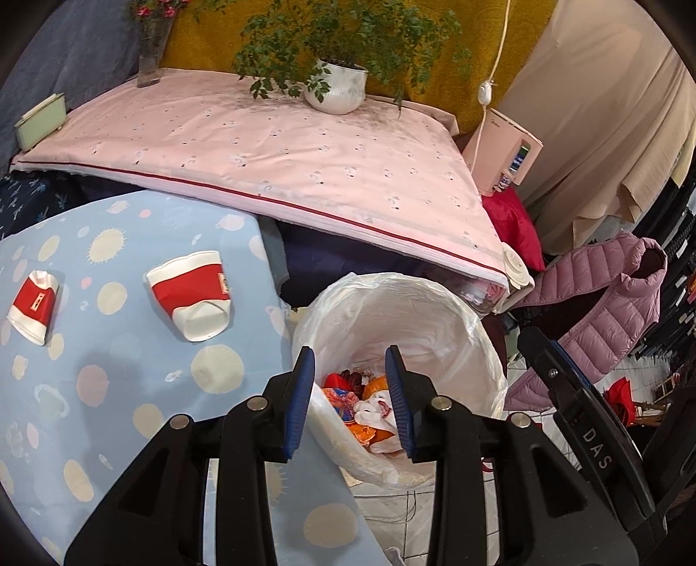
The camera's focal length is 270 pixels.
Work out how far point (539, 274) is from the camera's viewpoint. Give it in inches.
Depth: 29.2 in.
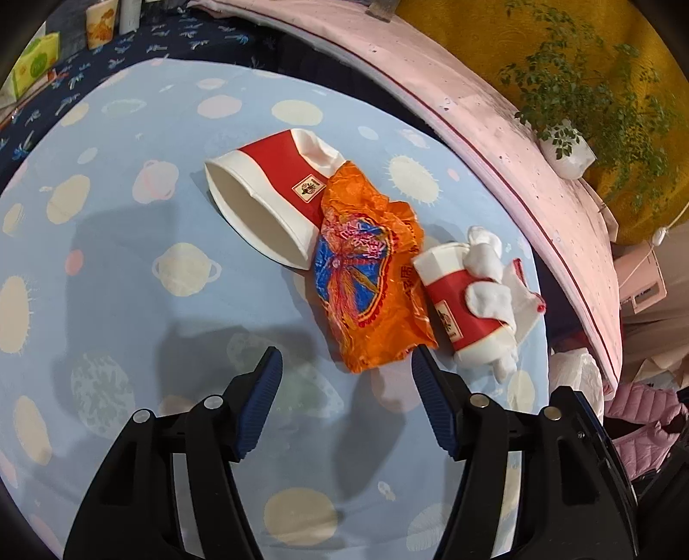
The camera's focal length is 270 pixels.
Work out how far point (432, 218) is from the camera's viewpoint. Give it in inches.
Depth: 9.5 in.
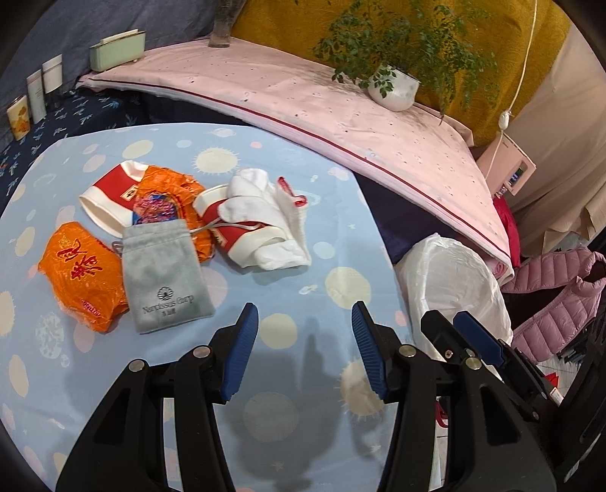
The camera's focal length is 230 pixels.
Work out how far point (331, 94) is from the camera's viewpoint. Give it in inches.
Depth: 20.4 in.
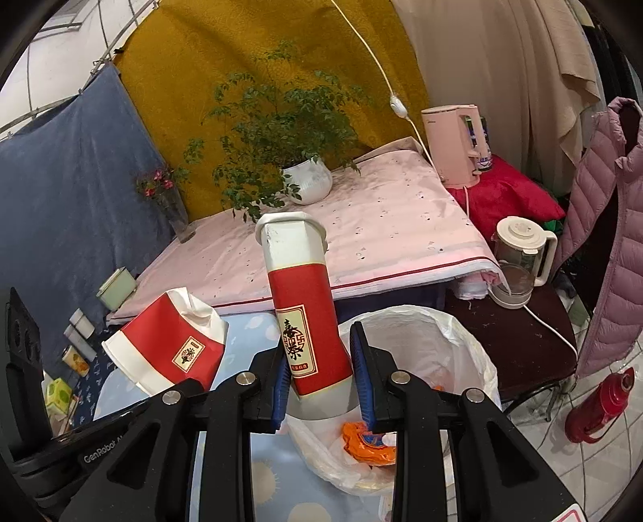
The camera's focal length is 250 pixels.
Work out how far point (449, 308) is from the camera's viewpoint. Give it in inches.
Depth: 24.4 in.
